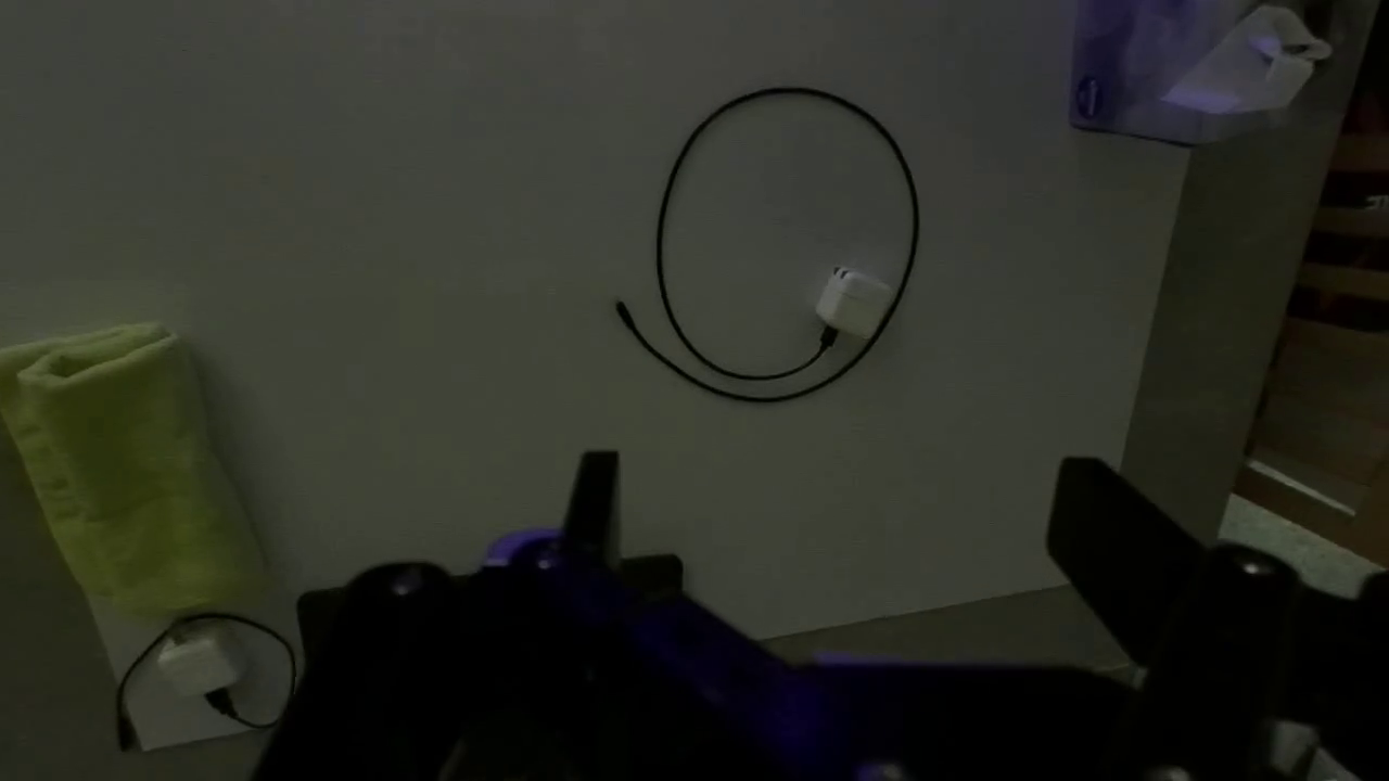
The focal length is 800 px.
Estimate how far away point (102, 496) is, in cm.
51.9
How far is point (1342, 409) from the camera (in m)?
0.820
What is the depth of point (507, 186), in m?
0.554
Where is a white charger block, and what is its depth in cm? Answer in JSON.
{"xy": [855, 299], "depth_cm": 62.9}
